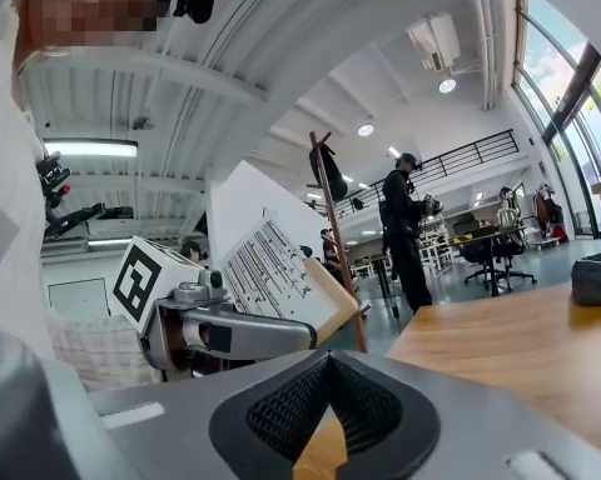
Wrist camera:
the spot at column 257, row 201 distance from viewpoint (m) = 3.6
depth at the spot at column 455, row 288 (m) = 2.3
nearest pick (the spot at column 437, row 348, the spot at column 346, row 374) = spot at column 346, row 374
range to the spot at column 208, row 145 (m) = 2.4
